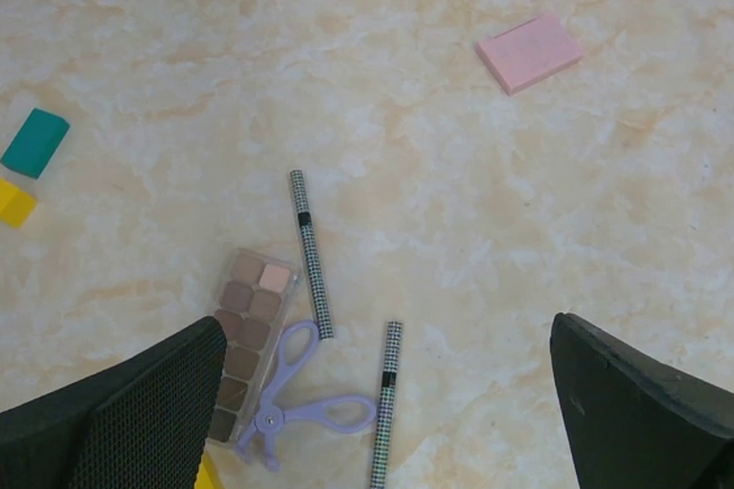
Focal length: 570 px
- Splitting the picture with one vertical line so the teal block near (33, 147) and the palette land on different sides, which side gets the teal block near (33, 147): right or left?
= left
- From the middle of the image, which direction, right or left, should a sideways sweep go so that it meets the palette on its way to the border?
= left
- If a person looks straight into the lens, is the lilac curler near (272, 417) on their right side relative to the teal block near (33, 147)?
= no
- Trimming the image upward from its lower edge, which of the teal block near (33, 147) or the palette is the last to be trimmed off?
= the teal block
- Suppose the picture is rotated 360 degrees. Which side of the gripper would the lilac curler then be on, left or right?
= left
